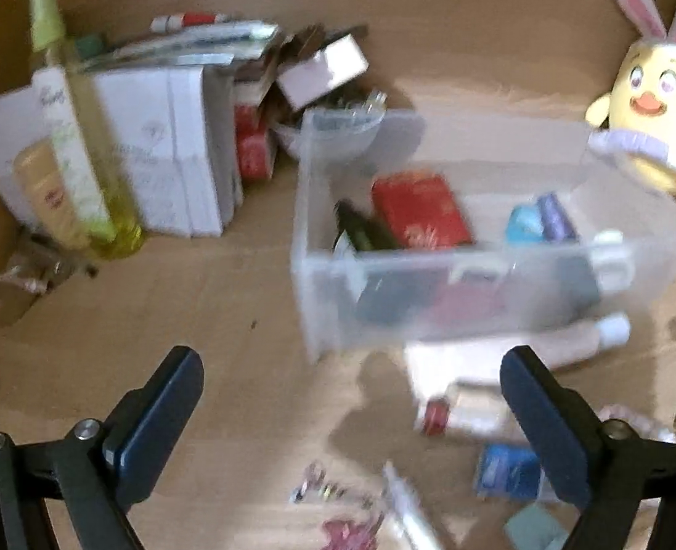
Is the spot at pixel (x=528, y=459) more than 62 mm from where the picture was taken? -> yes
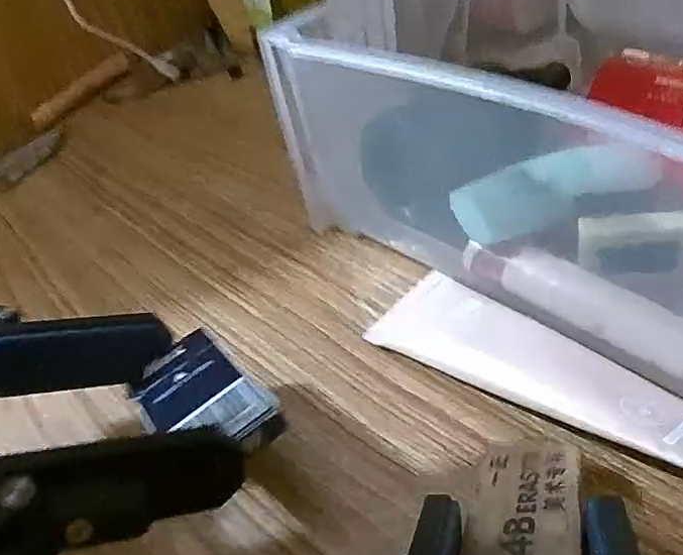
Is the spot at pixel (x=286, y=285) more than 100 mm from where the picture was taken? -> yes
